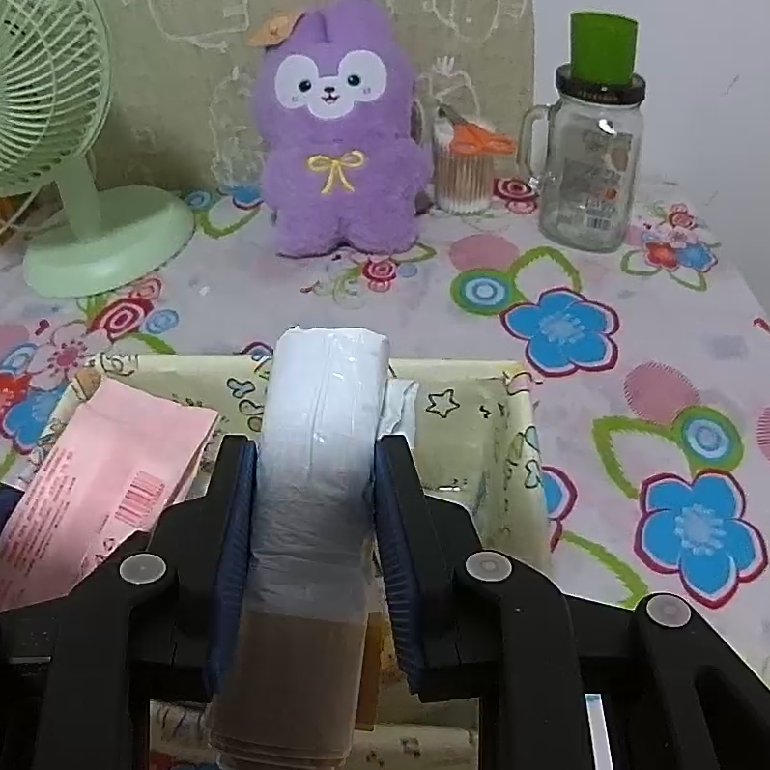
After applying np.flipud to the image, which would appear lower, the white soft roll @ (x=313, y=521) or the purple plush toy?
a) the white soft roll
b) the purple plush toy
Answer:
b
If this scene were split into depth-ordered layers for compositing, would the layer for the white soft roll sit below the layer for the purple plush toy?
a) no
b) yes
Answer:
a
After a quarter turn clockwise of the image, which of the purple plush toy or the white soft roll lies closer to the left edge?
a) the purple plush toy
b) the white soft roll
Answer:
b
